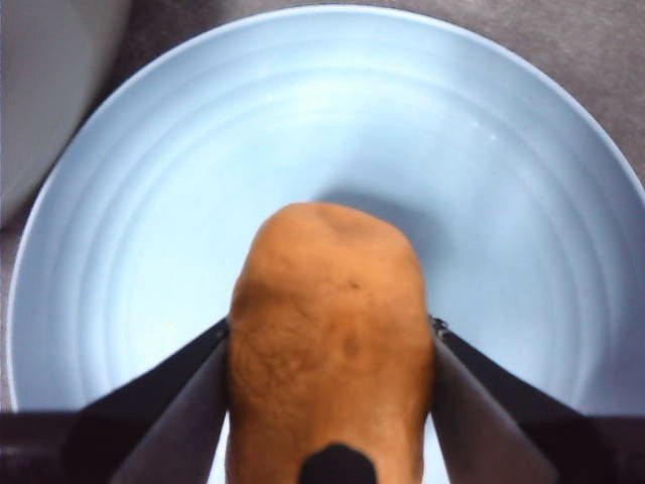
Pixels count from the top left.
Next: the potato at pixel (x=328, y=303) or the plate at pixel (x=151, y=202), which is closer to the camera?
the potato
Work out how far the surface at (x=437, y=86) is from the camera's viewpoint. Use cm.
approximately 14.5 centimetres
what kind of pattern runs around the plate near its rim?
faint concentric rings
Estimate how far from the lens the surface at (x=420, y=234) is. Use cm.
approximately 15.3 centimetres
depth of the surface at (x=194, y=325)
Use cm.
approximately 16.1 centimetres
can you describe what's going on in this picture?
a gripper with dark jaws is holding a rounded orange-brown object, maybe a sweet potato, over a pale blue plate. the plate sits on a greyish brown surface, and part of something pale and curved shows in the top left corner.
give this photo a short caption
gripper holding an orange-brown lump over a plate
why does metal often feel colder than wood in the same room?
metal conducts heat away from your skin faster than wood does.
